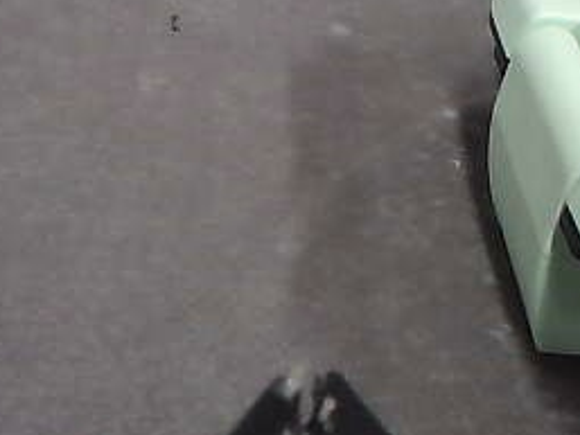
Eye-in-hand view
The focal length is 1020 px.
The depth at the spot at pixel x=466, y=357 is 0.31m.
The spot at pixel x=529, y=3 is at a depth of 0.33m.
As far as I can tell, the spot at pixel x=14, y=138 is 0.37m from the camera.
The estimated depth of the spot at pixel x=107, y=158 from the camera is 0.37m.
The spot at pixel x=19, y=314 lies at roughly 0.30m from the camera.
The spot at pixel x=459, y=16 is at a depth of 0.50m.
The camera's distance to the spot at pixel x=235, y=55 comes out to 0.44m.
The actual distance between the spot at pixel x=107, y=158 and the spot at pixel x=14, y=138 is close to 0.03m.
